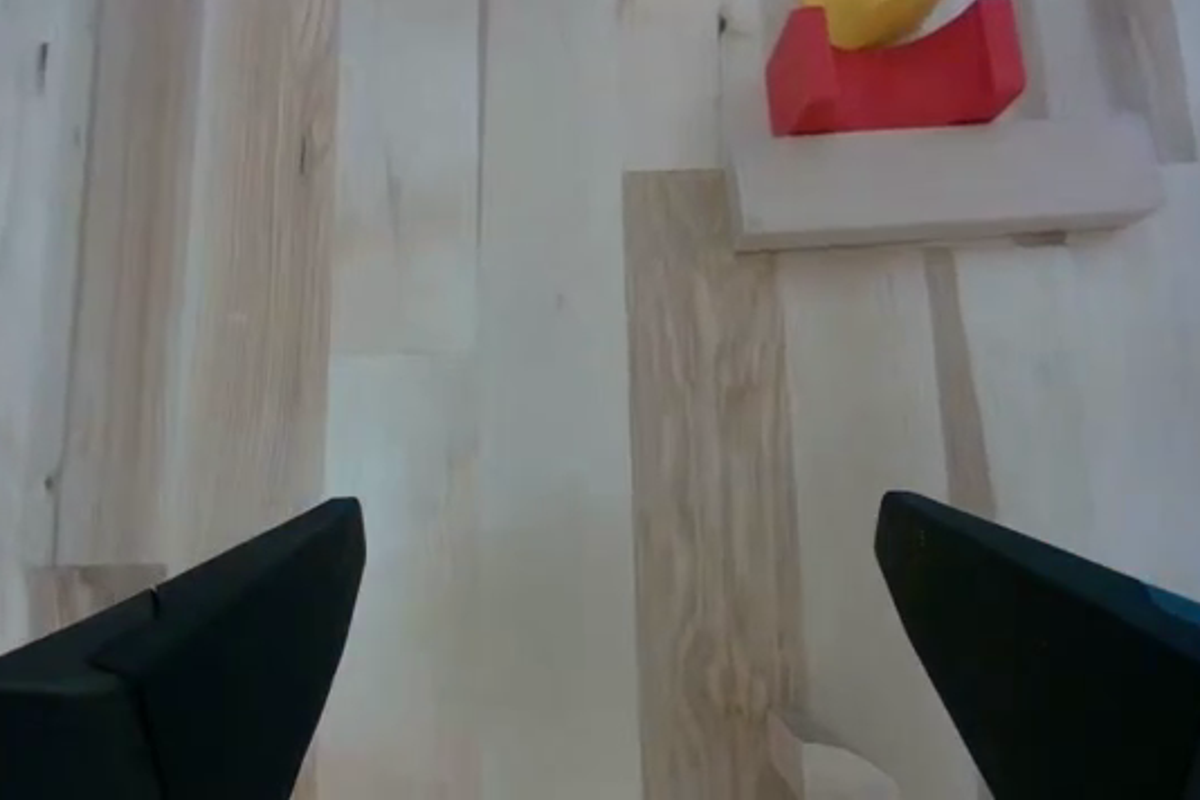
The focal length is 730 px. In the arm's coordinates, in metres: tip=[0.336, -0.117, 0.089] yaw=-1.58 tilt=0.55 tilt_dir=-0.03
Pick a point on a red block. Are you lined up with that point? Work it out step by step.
Red block: pixel (942, 79)
Spot straight below the gripper: (586, 541)
Error right in the image: about 0.101 m
Error up in the image: about 0.129 m
Image right, in the arm's axes = (cos(yaw), sin(yaw)) = (cos(-1.58), sin(-1.58)) = (-0.009, -1.000)
Image up, in the arm's axes = (-sin(yaw), cos(yaw)) = (1.000, -0.009)
Move = error right * image right + error up * image up = 0.101 * (-0.009, -1.000) + 0.129 * (1.000, -0.009) = (0.128, -0.102) m
New position = tip + move = (0.336, -0.117) + (0.128, -0.102) = (0.464, -0.219) m
Distance to move = sqrt(0.128^2 + (-0.102)^2) = 0.164 m
Lined up (within 0.02 m)? 0.164 >= 0.02, so no
